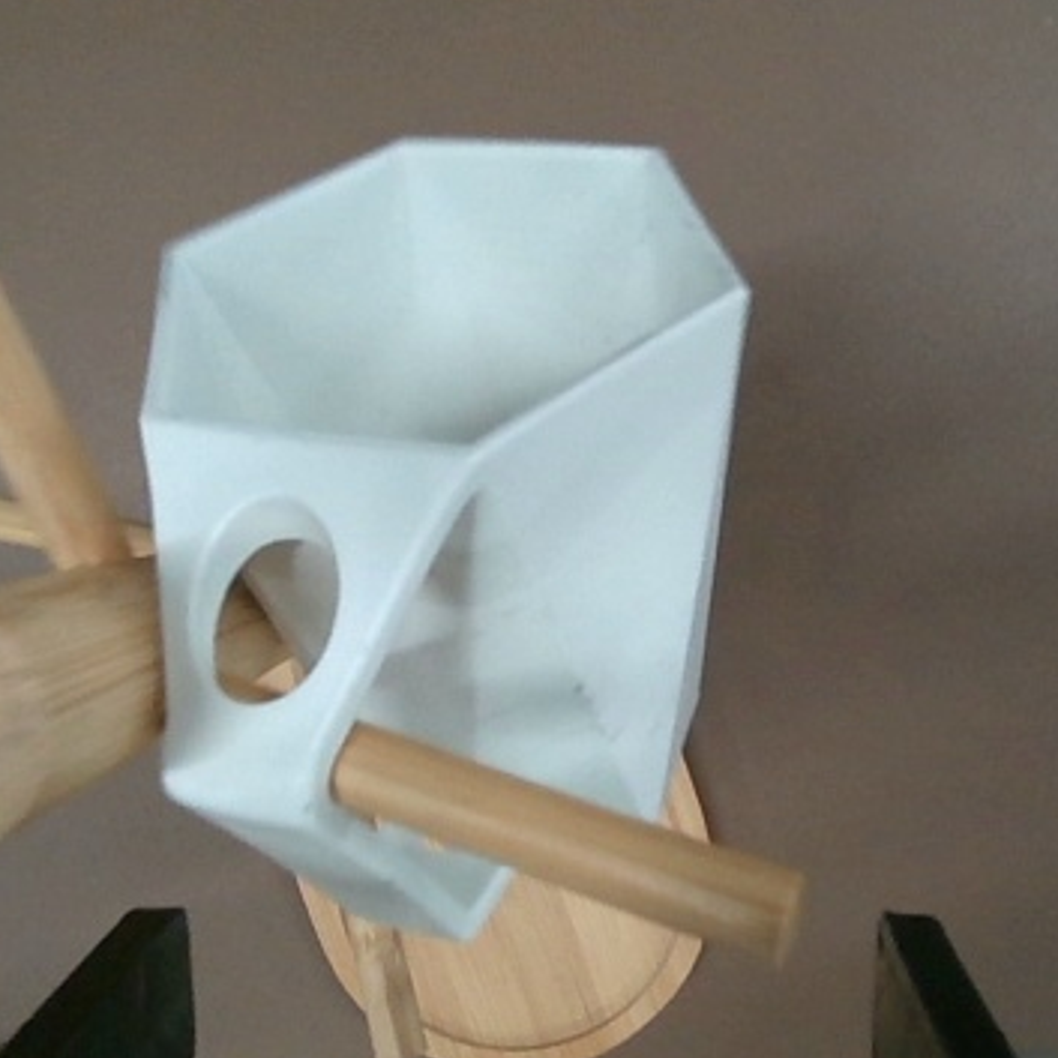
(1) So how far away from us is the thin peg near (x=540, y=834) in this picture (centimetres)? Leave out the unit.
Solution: 12.3
